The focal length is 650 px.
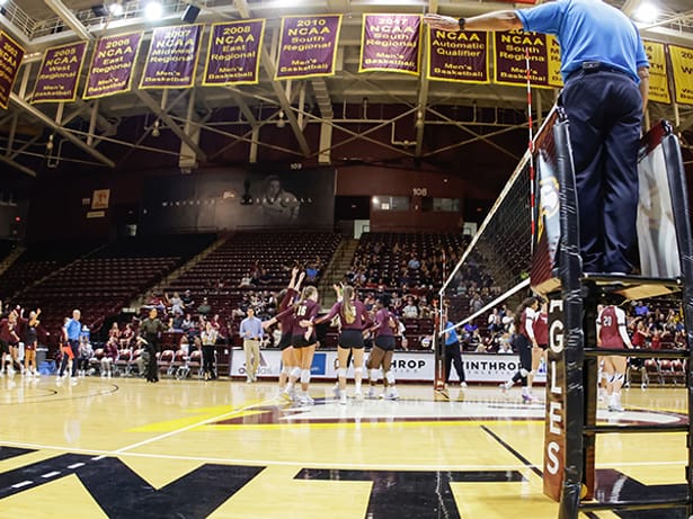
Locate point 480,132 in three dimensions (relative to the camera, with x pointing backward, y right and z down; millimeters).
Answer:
(-28799, 6128, -5763)

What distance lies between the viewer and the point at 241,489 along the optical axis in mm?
3347

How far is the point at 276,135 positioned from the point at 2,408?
2348cm

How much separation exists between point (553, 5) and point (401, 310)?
18.4 meters

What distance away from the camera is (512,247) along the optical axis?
239 inches

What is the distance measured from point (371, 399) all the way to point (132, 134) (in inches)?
972

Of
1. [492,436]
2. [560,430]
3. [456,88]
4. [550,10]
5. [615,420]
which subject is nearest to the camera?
[560,430]

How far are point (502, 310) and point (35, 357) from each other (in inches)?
506

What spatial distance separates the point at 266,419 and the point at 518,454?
3481 mm

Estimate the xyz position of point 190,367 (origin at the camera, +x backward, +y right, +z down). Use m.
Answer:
(-19.93, -4.53, 3.22)

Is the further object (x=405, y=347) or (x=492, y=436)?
(x=405, y=347)

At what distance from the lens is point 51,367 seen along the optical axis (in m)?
21.4

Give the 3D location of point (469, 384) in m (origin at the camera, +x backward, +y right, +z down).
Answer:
(-17.12, 3.34, 3.36)

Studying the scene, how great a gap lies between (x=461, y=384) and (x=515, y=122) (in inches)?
677

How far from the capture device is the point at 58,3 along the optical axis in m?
19.1

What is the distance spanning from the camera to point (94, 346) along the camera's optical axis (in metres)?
22.5

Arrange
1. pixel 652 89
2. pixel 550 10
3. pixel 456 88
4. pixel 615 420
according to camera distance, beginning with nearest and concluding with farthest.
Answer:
1. pixel 550 10
2. pixel 615 420
3. pixel 652 89
4. pixel 456 88

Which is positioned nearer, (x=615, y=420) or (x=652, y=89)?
(x=615, y=420)

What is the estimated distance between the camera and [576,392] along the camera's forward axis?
2308mm

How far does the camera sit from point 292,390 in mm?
9992

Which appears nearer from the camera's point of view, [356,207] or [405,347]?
[405,347]

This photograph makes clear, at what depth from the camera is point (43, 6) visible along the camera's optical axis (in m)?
22.8

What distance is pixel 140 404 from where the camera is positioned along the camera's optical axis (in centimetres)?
930
